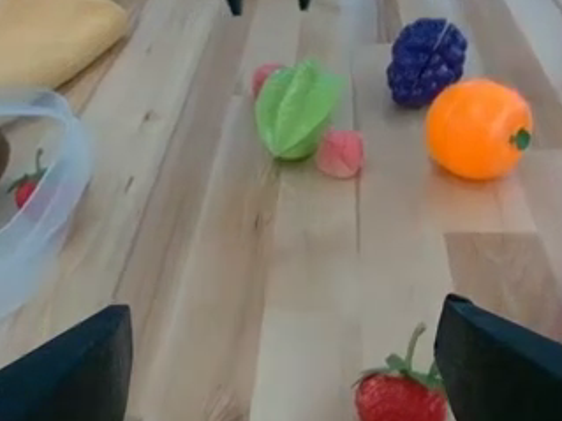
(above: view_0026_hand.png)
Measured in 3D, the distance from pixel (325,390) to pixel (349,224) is ten centimetres.
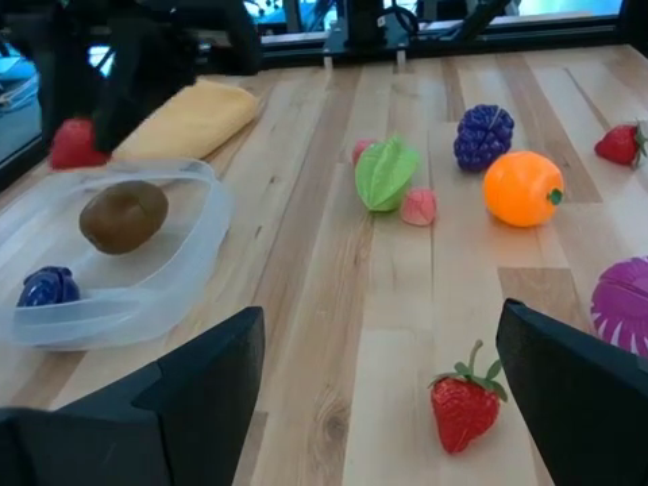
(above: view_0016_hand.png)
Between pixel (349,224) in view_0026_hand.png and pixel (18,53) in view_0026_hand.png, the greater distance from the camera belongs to pixel (18,53) in view_0026_hand.png.
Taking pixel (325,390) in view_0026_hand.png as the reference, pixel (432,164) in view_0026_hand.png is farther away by eleven centimetres.
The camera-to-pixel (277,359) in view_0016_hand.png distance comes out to twenty-six centimetres.
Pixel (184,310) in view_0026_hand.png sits twenty-seven centimetres from the camera.
